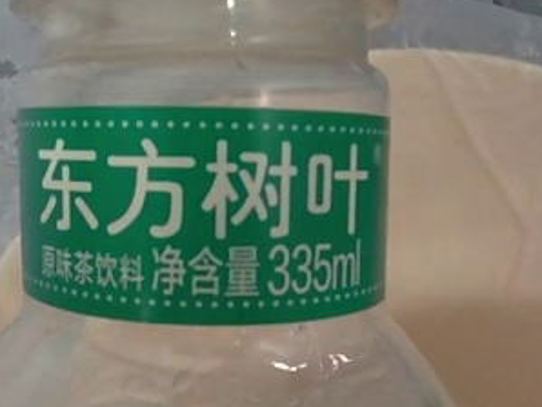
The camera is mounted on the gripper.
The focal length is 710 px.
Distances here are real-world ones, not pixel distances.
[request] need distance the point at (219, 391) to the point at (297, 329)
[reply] That's roughly 1.0 cm.
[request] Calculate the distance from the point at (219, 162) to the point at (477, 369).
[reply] It comes to 38.2 cm.
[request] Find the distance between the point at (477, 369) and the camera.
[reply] 41.5 cm, roughly.
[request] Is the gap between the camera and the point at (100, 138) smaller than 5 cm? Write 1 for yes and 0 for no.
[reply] 0
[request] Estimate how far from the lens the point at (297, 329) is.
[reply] Roughly 7.0 cm from the viewpoint.
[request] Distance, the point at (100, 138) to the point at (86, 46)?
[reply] Around 1.2 cm.
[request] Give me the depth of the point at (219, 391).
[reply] The depth is 6.7 cm.
